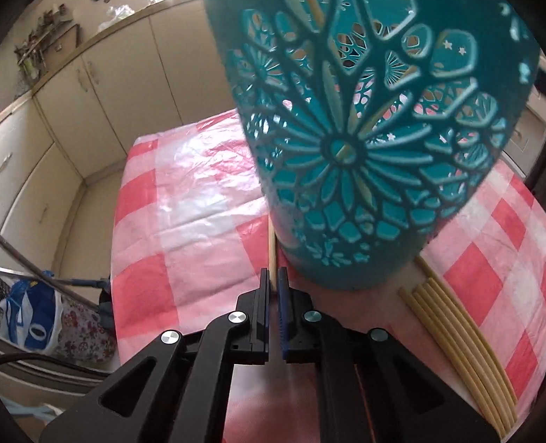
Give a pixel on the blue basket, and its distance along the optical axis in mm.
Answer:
(369, 150), 44 mm

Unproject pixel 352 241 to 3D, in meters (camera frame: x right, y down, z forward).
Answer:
(0.029, 0.007, 0.075)

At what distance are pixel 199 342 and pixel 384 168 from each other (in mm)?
84

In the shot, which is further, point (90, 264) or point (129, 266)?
point (90, 264)

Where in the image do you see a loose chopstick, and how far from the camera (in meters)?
(271, 244), 0.143 meters

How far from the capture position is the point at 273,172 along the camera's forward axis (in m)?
0.070

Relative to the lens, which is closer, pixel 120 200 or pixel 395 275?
pixel 395 275

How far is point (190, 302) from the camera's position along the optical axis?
0.124 m

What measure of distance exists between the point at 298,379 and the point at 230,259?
0.088 meters

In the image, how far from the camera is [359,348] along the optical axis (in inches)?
2.54

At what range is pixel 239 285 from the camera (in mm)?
130

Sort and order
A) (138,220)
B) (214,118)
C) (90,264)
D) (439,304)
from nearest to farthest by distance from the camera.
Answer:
1. (439,304)
2. (138,220)
3. (214,118)
4. (90,264)

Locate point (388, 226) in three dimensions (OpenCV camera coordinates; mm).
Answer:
(36, 1, 61)

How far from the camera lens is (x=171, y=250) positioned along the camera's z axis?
5.83 inches

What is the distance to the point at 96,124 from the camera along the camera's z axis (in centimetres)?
75.6

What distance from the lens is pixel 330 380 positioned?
4.7 centimetres

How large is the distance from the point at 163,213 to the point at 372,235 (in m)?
0.166

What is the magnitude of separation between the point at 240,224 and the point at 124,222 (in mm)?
116

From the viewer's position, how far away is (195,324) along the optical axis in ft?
0.377
